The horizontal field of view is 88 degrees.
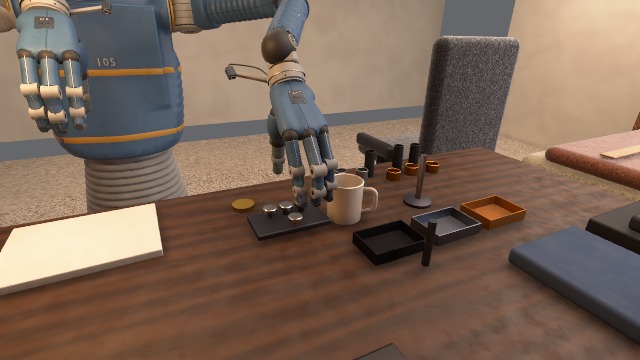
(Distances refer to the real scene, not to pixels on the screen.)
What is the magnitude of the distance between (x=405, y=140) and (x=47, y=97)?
69.99 inches

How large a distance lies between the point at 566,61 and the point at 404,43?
8.111 feet

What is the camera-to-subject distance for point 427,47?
18.515 feet

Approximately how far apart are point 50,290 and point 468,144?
1683 millimetres

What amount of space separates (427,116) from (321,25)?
146.40 inches

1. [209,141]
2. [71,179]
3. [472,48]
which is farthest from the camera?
[209,141]

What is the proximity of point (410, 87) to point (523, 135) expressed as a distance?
2.25 meters

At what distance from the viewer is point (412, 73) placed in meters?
5.71

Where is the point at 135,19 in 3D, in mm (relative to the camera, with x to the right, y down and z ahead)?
(-621, -540, 1128)

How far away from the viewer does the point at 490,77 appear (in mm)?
1578

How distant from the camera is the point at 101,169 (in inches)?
49.29

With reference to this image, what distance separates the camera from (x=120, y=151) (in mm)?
1210

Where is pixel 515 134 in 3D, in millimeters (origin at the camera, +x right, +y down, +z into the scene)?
(2399, -558, 4112)

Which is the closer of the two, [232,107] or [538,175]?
[538,175]

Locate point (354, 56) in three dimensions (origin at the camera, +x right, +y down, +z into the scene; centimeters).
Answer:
(52.6, -188.4, 511.3)

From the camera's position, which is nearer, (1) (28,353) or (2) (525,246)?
(1) (28,353)

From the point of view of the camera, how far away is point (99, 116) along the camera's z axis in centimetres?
116.8

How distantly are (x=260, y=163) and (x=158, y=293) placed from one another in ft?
8.83

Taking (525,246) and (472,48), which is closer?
(525,246)

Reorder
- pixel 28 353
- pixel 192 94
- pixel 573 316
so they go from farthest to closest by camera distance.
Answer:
1. pixel 192 94
2. pixel 573 316
3. pixel 28 353

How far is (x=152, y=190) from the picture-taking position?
1.33 meters

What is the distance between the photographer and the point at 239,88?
4540 millimetres

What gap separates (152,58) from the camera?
3.910ft
